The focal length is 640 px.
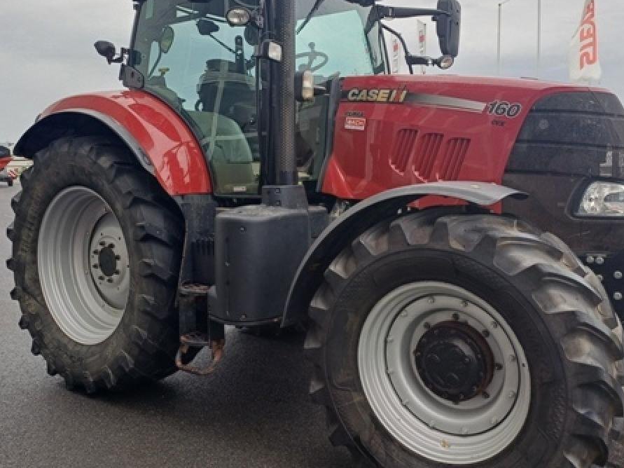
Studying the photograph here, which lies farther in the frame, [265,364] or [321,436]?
[265,364]

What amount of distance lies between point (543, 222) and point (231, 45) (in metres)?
1.90

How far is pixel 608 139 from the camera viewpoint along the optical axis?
9.08ft

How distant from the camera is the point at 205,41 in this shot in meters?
3.61

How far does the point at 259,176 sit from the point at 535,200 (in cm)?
144

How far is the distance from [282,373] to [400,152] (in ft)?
5.54

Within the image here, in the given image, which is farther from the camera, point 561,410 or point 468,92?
point 468,92

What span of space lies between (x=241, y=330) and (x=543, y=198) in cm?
280

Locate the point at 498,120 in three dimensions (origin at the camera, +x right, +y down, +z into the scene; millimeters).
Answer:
(822, -498, 2837)

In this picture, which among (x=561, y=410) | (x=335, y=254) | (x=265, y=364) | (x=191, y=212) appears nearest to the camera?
(x=561, y=410)

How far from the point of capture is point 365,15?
3.95 meters

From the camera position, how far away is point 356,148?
323cm

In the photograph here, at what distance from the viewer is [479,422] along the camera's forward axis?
8.16ft

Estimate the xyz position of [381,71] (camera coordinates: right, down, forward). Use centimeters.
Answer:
(44, -104, 412)

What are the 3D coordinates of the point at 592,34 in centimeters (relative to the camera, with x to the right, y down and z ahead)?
(516, -366, 1184)

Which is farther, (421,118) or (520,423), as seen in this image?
(421,118)

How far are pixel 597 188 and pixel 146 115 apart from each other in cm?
231

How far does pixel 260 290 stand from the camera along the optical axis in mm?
2938

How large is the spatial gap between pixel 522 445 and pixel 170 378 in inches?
90.3

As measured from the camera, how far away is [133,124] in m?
3.46

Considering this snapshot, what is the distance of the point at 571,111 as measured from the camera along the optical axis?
110 inches

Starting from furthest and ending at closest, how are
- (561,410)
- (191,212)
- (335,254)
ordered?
(191,212) → (335,254) → (561,410)

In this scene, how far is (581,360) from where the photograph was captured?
2135mm
